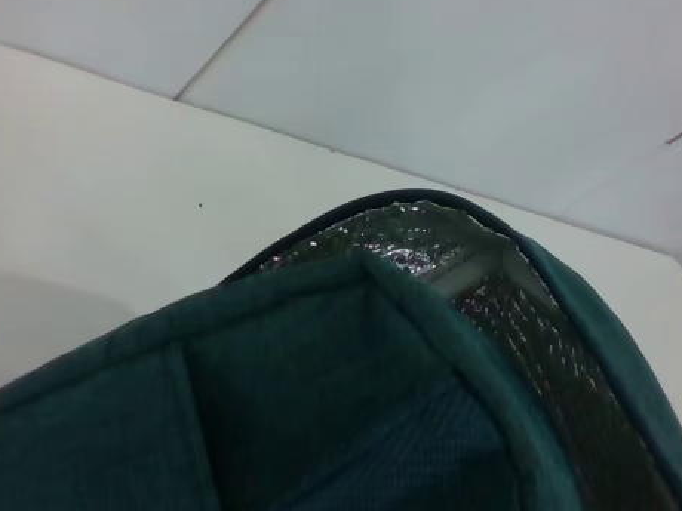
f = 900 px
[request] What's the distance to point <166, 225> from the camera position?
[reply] 17.0 in
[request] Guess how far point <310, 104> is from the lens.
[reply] 20.7 in
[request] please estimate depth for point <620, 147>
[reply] 26.7 in
